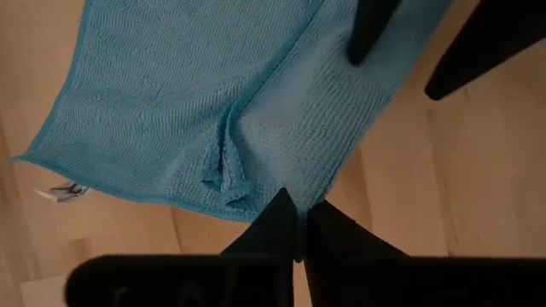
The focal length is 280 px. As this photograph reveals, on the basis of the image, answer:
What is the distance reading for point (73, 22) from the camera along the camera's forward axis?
0.601 ft

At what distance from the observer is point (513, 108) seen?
172 mm

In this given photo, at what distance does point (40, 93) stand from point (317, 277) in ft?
0.72

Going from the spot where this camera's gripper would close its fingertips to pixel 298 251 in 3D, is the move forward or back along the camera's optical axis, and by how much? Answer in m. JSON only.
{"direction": "back", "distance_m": 0.019}

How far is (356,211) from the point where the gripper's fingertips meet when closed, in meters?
0.09

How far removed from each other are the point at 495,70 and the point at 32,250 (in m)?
0.34

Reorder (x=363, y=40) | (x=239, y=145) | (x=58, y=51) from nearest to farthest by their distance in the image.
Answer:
1. (x=363, y=40)
2. (x=239, y=145)
3. (x=58, y=51)

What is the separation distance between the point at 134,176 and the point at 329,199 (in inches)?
5.07

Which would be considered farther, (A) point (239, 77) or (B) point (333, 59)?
(A) point (239, 77)

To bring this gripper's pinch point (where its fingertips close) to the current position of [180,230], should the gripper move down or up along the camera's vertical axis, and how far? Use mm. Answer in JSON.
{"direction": "down", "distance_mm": 32}

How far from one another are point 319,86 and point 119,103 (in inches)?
5.15

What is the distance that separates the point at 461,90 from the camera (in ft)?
0.57

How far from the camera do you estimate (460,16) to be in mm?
169

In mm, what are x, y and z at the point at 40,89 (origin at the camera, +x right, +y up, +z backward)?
(-160, 45, -187)

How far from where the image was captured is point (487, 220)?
7.06 inches

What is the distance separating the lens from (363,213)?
0.18m

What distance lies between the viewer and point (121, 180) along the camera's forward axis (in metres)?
0.18

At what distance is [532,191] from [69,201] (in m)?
0.31

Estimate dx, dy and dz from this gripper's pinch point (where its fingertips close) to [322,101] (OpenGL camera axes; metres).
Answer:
(0.009, 0.041, -0.002)

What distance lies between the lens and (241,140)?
0.16 metres

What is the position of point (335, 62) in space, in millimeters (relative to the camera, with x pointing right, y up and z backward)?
(26, 40, -117)

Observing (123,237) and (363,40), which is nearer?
(363,40)

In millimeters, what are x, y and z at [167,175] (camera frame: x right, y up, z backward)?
(-68, -12, -174)

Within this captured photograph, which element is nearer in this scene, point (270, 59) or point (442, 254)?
point (270, 59)

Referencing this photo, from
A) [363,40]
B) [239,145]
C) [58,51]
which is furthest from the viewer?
[58,51]

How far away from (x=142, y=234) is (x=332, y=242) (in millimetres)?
169

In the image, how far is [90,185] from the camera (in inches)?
7.13
